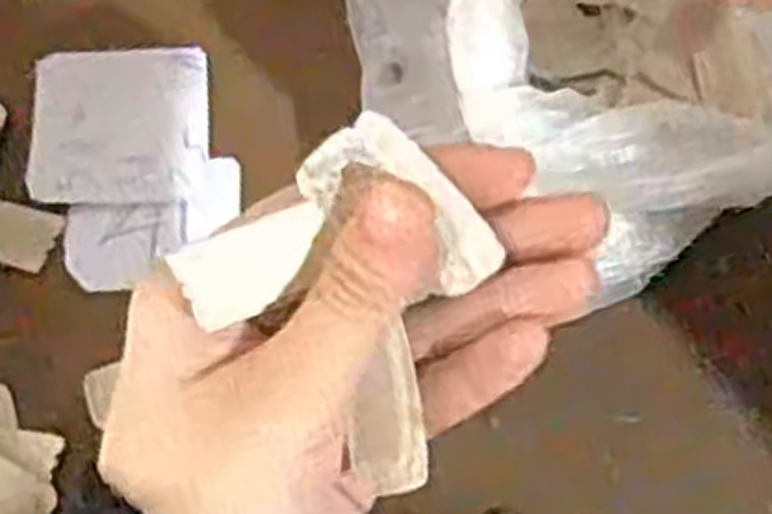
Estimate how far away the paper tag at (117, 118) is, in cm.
39.4
